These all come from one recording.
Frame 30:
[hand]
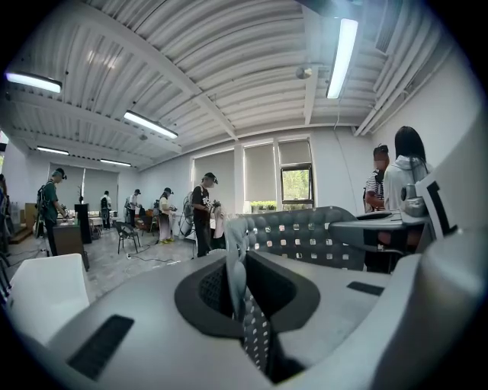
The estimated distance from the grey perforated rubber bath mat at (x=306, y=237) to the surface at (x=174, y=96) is 8.4 ft.
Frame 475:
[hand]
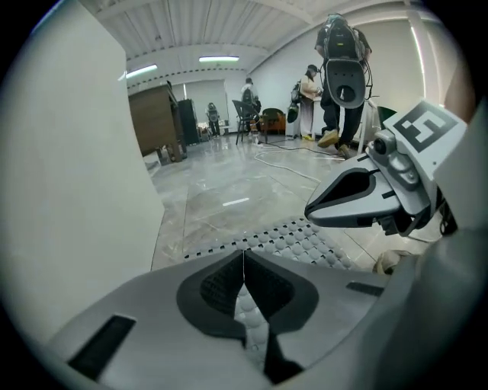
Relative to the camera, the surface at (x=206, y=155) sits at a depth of 3.9 ft.
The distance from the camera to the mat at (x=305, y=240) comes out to 0.8 ft.
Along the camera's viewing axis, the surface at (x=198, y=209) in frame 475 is 1.3 ft out.
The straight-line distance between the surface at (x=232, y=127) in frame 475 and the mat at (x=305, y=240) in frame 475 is 17.8 ft.
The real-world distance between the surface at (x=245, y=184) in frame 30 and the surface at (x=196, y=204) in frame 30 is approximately 5.1 ft.
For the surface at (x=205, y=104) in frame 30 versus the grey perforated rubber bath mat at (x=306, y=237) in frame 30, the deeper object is the surface at (x=205, y=104) in frame 30.
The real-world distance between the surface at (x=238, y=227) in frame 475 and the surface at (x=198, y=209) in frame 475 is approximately 0.5 ft.
